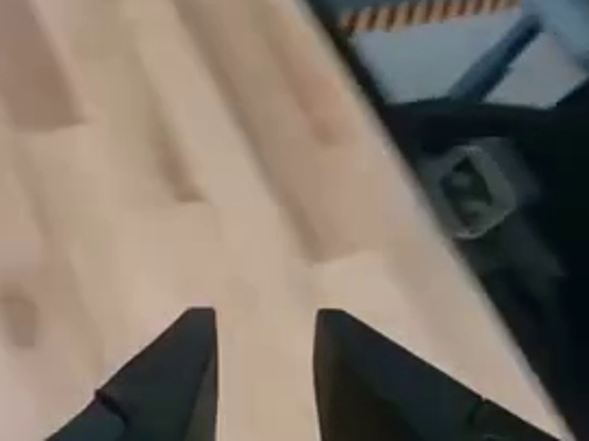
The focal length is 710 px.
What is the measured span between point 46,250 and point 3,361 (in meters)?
0.061

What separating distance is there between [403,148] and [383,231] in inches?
2.67

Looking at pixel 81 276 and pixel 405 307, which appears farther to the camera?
pixel 405 307

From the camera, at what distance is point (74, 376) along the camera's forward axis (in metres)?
0.321

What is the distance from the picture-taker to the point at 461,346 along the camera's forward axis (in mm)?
409

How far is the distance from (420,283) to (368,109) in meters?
0.125

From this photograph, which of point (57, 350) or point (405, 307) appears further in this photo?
point (405, 307)

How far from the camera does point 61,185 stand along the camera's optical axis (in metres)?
0.365

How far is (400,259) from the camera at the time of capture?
0.423m

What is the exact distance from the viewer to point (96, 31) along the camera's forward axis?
0.424 metres

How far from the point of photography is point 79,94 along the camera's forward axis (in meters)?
0.397

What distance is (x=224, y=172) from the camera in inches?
16.05

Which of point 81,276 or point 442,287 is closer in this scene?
point 81,276

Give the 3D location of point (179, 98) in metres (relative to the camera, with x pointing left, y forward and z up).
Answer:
(0.071, 0.422, 0.074)

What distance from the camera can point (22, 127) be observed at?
37.3cm

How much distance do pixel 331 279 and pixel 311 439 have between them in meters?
0.091

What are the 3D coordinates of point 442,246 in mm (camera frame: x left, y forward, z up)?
(-88, 439, -16)

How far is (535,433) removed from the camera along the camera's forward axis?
6.8 cm

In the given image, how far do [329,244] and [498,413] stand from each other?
0.337 meters

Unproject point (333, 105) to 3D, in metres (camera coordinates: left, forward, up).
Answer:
(-0.024, 0.465, 0.075)

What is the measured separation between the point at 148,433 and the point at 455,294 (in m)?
0.377
